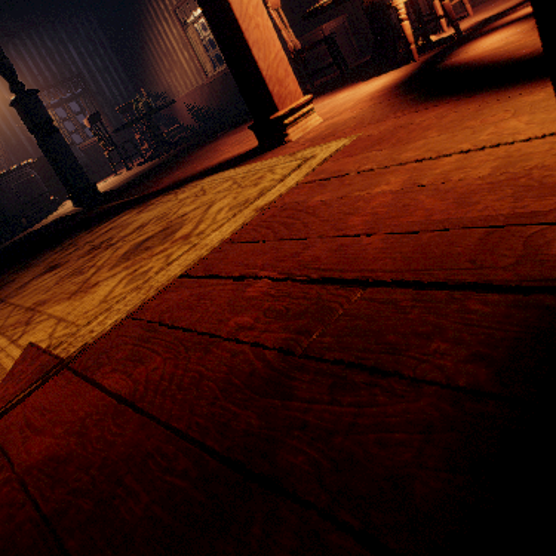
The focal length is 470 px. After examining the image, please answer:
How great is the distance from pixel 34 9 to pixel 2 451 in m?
12.1

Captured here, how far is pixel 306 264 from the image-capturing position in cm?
129

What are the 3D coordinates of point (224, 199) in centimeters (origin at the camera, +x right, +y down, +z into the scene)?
(-28, -40, 240)

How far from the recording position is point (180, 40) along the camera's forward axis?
10041mm

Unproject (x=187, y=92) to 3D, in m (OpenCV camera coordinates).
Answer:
(-2.15, -4.40, 10.89)

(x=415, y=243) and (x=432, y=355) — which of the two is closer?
(x=432, y=355)

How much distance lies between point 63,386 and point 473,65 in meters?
2.61

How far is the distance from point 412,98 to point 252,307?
1940 mm

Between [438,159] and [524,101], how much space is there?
43cm

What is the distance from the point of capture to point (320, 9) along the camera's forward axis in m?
4.26

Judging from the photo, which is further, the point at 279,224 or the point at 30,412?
the point at 279,224

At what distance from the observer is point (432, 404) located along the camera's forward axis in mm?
683

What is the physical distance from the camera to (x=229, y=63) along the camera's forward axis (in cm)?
318

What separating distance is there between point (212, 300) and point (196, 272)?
318mm

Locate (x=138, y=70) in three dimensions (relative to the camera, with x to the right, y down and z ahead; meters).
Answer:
(-3.58, -5.32, 11.67)

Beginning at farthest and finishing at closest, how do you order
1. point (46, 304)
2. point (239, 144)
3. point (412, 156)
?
point (239, 144), point (46, 304), point (412, 156)

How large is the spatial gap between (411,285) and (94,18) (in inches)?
530

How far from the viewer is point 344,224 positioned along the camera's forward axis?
141 cm

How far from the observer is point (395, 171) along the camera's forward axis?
5.37 feet

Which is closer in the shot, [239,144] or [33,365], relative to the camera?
[33,365]

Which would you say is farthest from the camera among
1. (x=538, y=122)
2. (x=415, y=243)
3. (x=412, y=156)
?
(x=412, y=156)

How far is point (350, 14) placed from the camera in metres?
7.18

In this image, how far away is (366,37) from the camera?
7.25 metres
